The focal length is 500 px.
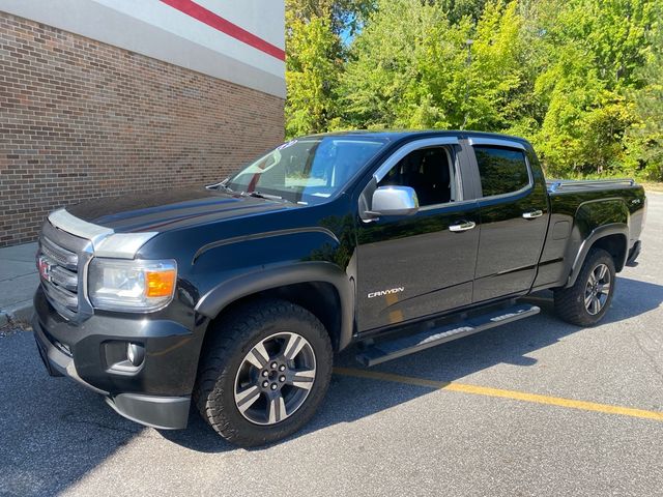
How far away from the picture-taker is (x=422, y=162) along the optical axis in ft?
12.7

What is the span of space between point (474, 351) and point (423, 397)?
1060 mm

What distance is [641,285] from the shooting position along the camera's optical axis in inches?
267

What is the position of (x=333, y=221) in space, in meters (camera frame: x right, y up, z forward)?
(0.01, 0.17, 3.04)

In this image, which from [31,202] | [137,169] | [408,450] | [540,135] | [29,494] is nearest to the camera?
[29,494]

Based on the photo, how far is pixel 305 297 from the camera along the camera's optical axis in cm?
311

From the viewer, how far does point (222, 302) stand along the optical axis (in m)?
2.54

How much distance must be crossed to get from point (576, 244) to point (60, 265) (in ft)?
14.1

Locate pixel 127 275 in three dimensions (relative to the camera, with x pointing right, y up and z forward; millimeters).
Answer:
(-1010, -136, 2469)

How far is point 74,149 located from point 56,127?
1.49ft

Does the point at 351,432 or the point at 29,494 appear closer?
the point at 29,494

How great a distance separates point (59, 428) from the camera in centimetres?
303

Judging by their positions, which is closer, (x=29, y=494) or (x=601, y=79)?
(x=29, y=494)

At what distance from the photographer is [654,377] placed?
3.96 m

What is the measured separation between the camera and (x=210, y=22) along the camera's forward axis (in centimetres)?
1148

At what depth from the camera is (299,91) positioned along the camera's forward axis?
32344mm

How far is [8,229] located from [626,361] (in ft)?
26.4

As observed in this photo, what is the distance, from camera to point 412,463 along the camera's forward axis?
2.79 metres

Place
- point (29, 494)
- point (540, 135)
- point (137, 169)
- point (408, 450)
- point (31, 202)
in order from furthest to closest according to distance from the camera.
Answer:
1. point (540, 135)
2. point (137, 169)
3. point (31, 202)
4. point (408, 450)
5. point (29, 494)

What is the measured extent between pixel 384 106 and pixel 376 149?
88.7ft

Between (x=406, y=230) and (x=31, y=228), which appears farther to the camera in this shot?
(x=31, y=228)

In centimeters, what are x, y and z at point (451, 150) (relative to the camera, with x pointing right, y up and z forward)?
(94, 77, 392)

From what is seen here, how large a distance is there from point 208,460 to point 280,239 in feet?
4.24
